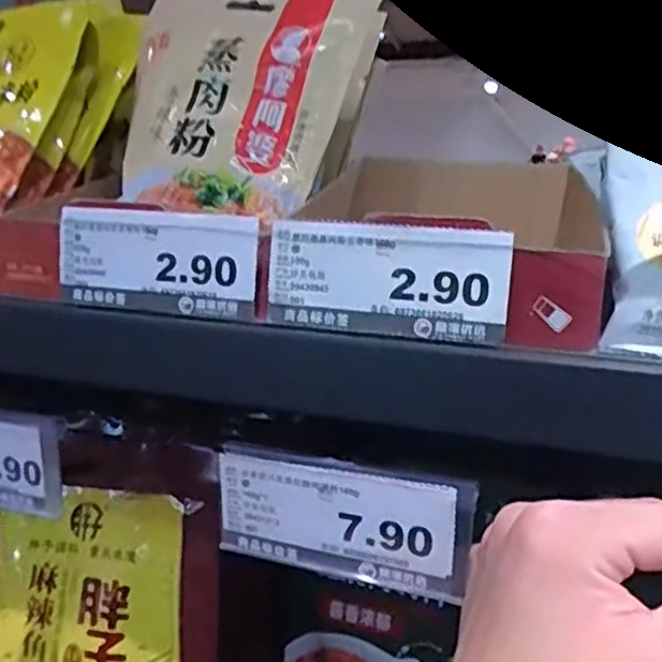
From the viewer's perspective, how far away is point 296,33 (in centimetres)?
35.4

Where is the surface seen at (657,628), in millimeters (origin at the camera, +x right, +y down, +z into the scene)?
(87, 79, 186)

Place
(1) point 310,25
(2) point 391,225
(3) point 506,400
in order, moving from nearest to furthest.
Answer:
1. (3) point 506,400
2. (2) point 391,225
3. (1) point 310,25

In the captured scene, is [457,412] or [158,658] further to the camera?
[158,658]

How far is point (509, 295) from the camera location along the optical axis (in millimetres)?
248

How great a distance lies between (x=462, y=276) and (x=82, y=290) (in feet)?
0.52

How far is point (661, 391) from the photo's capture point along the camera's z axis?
22.3 centimetres

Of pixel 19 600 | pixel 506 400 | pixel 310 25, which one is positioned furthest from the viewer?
pixel 19 600

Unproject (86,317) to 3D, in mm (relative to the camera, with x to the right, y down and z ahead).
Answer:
(-95, -5, 271)

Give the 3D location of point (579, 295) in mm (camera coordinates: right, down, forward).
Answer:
(90, -13, 252)

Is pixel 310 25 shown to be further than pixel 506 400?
Yes

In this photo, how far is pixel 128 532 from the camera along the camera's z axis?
1.252 feet

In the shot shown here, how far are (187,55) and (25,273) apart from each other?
14.9 centimetres

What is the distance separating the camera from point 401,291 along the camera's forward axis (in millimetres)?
257

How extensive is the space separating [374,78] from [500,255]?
0.22 meters

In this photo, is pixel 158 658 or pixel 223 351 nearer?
pixel 223 351

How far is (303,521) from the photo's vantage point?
26.6 centimetres

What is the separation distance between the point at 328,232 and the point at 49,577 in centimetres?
27.2

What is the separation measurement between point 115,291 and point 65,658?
8.73 inches

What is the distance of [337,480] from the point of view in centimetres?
25.7

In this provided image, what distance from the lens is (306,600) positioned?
45.0 cm

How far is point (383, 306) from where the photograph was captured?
26.0 cm

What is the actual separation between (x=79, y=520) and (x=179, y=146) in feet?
0.71
